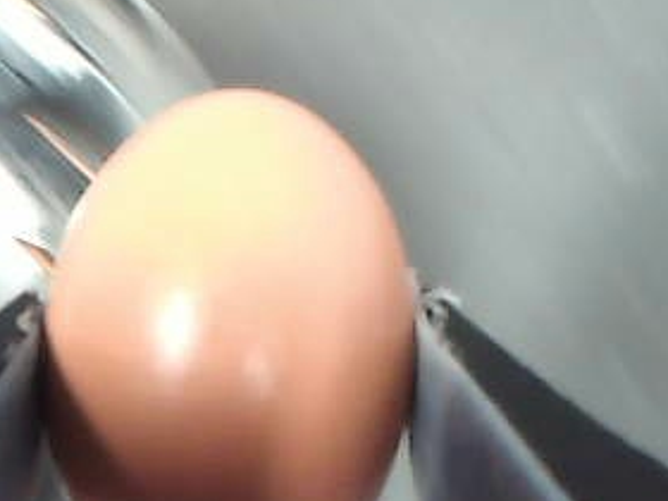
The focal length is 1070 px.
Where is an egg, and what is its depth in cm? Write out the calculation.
Location: (230, 294)
Endpoints: (46, 350), (411, 350)
Size in the image = 411 − 46 = 365 px
Actual size ≈ 3.8 cm
Distance = focal length × actual size ÷ size in the image = 1070 × 3.8 ÷ 365 = 11.1 cm
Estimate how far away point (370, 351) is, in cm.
10.7
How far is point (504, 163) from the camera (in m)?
0.383
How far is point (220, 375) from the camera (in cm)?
10.0
